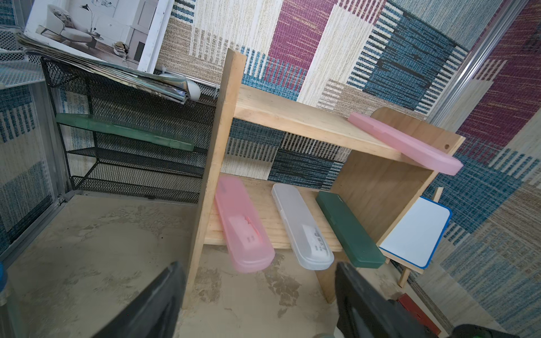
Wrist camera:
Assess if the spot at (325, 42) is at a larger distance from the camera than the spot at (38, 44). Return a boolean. true
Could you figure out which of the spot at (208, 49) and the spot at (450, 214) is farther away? the spot at (450, 214)
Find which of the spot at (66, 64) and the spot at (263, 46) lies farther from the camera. the spot at (263, 46)
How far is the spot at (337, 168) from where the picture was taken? around 793 mm
